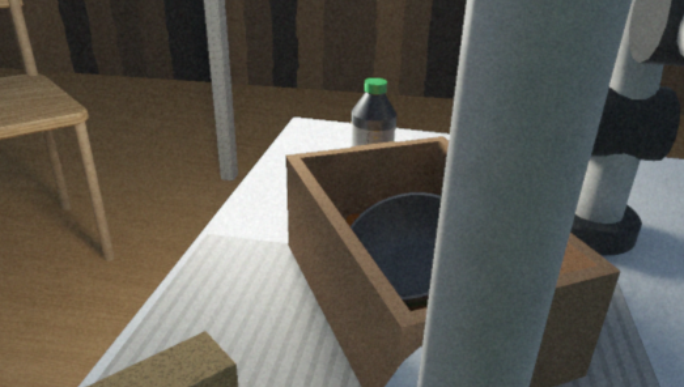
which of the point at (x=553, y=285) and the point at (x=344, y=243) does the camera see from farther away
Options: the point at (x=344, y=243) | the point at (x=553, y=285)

the point at (x=344, y=243)

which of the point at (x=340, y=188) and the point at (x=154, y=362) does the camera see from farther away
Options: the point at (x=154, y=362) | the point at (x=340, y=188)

the point at (x=340, y=188)

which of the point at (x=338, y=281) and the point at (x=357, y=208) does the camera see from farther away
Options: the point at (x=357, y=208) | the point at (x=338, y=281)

the point at (x=357, y=208)

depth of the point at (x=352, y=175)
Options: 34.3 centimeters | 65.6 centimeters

65.6 centimeters

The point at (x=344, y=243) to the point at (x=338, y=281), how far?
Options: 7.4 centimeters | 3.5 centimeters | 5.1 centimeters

5.1 centimeters

